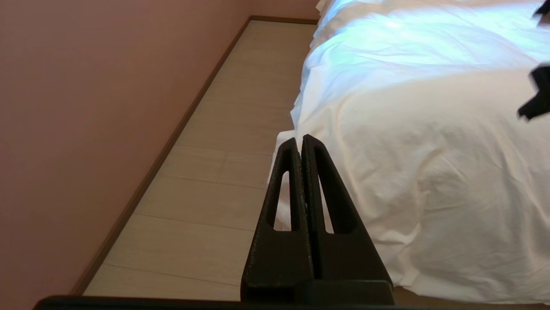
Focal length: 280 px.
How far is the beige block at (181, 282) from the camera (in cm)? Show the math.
Actual size ≈ 43.7 cm
Opposite edges: (93, 279), (234, 285)
Apparent size = √((234 - 93)² + (285 - 279)²) = 141 px
Distance = focal length · actual size / apparent size = 280 · 43.7 / 141 = 86.8 cm
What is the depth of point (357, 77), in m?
0.620
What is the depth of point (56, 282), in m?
0.737
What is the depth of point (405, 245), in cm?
57.2
